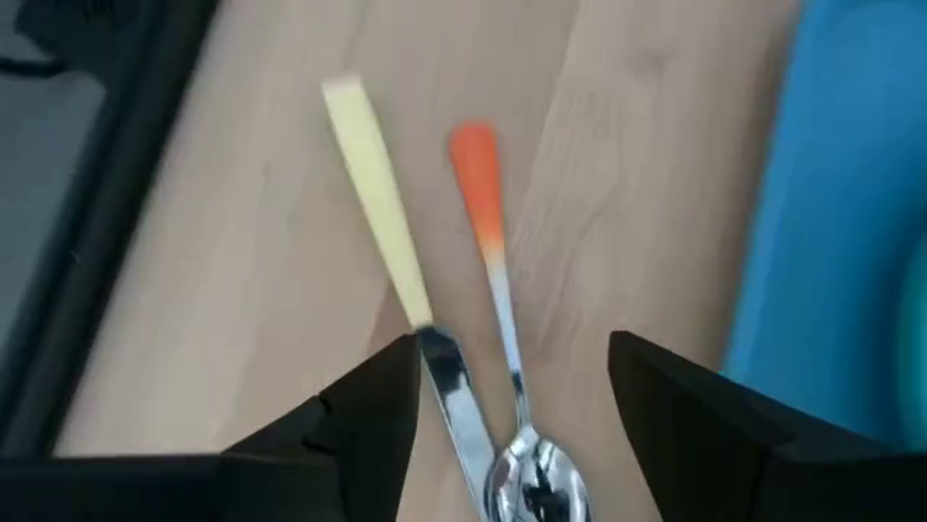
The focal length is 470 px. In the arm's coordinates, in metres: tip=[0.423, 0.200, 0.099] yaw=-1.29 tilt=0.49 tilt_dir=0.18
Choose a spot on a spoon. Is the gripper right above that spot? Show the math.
Spoon: at (498, 303)
Where the gripper would land: (480, 342)
Offset right in the image ≈ 0.008 m
Offset up in the image ≈ 0.016 m
Image right, in the arm's axes = (cos(yaw), sin(yaw)) = (cos(-1.29), sin(-1.29)) = (0.277, -0.961)
Image up, in the arm's axes = (-sin(yaw), cos(yaw)) = (0.961, 0.277)
Move = offset right * image right + offset up * image up = 0.008 * (0.277, -0.961) + 0.016 * (0.961, 0.277) = (0.018, -0.003) m
Goal = tip + move = (0.423, 0.200) + (0.018, -0.003) = (0.441, 0.197) m
Length of the move = sqrt(0.018^2 + (-0.003)^2) = 0.018 m
Lined up (within 0.02 m)? 0.018 < 0.02, so yes
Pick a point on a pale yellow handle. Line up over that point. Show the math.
Pale yellow handle: at (374, 196)
Where the gripper would land: (480, 342)
Offset right in the image ≈ -0.046 m
Offset up in the image ≈ 0.062 m
Image right, in the arm's axes = (cos(yaw), sin(yaw)) = (cos(-1.29), sin(-1.29)) = (0.277, -0.961)
Image up, in the arm's axes = (-sin(yaw), cos(yaw)) = (0.961, 0.277)
Move = offset right * image right + offset up * image up = -0.046 * (0.277, -0.961) + 0.062 * (0.961, 0.277) = (0.047, 0.061) m
Goal = tip + move = (0.423, 0.200) + (0.047, 0.061) = (0.470, 0.261) m
Length of the move = sqrt(0.047^2 + 0.061^2) = 0.077 m
Lined up already (within 0.02 m)? 0.077 >= 0.02, so no
